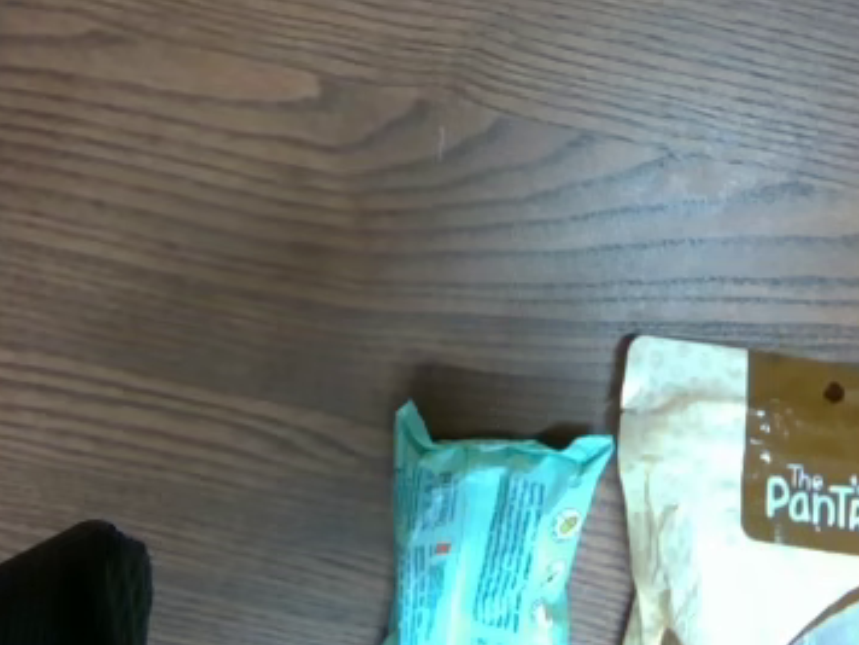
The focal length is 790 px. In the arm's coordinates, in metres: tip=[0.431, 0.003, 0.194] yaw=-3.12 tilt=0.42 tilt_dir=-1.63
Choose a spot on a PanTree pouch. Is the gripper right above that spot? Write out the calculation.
PanTree pouch: pixel (795, 460)
Going straight down, the gripper lands at: (490, 361)
Error right in the image ≈ 0.106 m
Error up in the image ≈ -0.031 m
Image right, in the arm's axes = (cos(yaw), sin(yaw)) = (cos(-3.12), sin(-3.12)) = (-1.000, -0.022)
Image up, in the arm's axes = (-sin(yaw), cos(yaw)) = (0.022, -1.000)
Move = error right × image right + error up × image up = 0.106 × (-1.000, -0.022) + (-0.031) × (0.022, -1.000) = (-0.107, 0.029) m
Goal = tip + move = (0.431, 0.003) + (-0.107, 0.029) = (0.324, 0.032) m
Distance to move = √((-0.107)² + 0.029²) = 0.111 m
Lined up (within 0.02 m)? 0.111 ≥ 0.02, so no
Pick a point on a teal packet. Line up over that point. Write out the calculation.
Teal packet: pixel (491, 503)
Going straight down, the gripper lands at: (490, 361)
Error right in the image ≈ 0.000 m
Error up in the image ≈ -0.045 m
Image right, in the arm's axes = (cos(yaw), sin(yaw)) = (cos(-3.12), sin(-3.12)) = (-1.000, -0.022)
Image up, in the arm's axes = (-sin(yaw), cos(yaw)) = (0.022, -1.000)
Move = error right × image right + error up × image up = 0.000 × (-1.000, -0.022) + (-0.045) × (0.022, -1.000) = (-0.001, 0.045) m
Goal = tip + move = (0.431, 0.003) + (-0.001, 0.045) = (0.430, 0.048) m
Distance to move = √((-0.001)² + 0.045²) = 0.045 m
Lined up before moving (within 0.02 m)? 0.045 ≥ 0.02, so no
